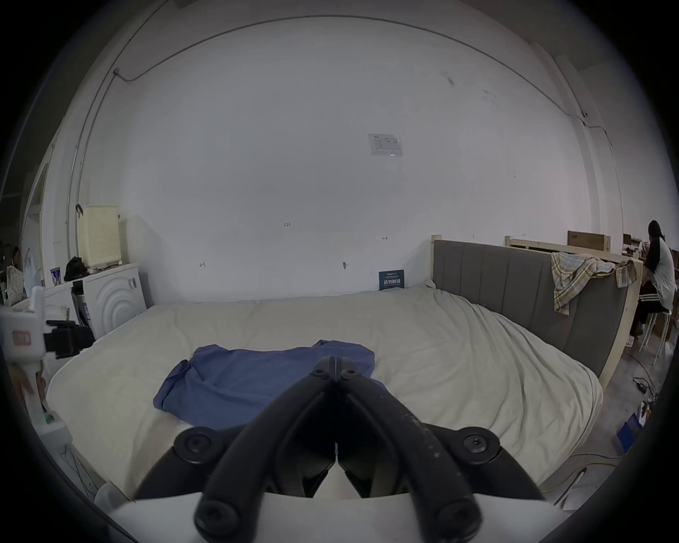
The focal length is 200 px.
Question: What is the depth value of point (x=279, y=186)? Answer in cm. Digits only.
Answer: 115.0

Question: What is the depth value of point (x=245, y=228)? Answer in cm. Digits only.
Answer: 117.6

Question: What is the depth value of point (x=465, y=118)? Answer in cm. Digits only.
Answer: 112.1

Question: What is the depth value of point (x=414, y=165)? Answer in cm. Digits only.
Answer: 118.8

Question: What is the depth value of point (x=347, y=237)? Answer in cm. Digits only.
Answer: 124.2

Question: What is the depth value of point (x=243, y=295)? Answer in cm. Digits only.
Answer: 124.7

